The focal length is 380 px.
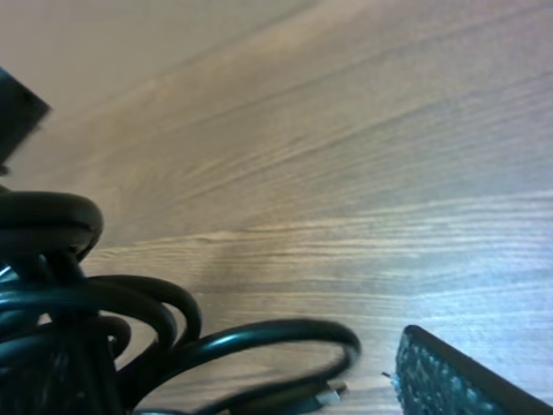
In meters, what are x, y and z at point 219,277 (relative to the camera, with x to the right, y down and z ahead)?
(-0.074, 0.089, 0.475)

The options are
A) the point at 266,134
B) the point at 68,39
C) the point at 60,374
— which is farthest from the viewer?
the point at 68,39

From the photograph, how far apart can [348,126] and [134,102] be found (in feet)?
1.640

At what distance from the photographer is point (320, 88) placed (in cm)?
51.8

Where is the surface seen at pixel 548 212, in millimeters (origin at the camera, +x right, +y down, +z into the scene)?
(231, 4, 332)

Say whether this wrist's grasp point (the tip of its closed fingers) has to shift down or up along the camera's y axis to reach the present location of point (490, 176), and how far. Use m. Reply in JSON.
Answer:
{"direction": "up", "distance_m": 0.063}

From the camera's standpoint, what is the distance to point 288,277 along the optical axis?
42.7 cm

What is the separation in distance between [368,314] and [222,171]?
0.291 metres

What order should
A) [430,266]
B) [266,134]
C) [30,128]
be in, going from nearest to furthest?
[30,128]
[430,266]
[266,134]

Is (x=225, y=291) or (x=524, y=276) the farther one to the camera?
(x=225, y=291)

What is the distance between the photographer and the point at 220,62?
0.662 m

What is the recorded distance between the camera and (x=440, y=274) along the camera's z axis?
1.157ft

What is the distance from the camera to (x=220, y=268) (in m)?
0.480

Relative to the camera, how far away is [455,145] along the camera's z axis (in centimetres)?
39.4

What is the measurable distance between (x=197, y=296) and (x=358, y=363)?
0.719ft

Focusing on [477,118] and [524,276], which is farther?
[477,118]

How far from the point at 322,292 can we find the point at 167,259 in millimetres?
244

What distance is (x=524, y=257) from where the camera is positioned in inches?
12.88

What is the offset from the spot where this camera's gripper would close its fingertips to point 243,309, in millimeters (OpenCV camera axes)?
(-32, 85, 344)

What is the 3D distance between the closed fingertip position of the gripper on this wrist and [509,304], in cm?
30.3

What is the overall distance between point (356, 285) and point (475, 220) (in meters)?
0.125

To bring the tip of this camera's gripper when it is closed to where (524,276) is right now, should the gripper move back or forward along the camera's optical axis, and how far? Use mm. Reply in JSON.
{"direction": "forward", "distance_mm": 227}

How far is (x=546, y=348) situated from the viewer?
29.8cm

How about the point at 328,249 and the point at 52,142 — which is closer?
the point at 328,249

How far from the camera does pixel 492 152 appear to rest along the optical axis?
0.374 meters

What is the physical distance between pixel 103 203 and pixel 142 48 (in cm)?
30.7

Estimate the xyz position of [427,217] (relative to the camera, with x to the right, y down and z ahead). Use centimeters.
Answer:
(14.8, 1.0, 37.9)
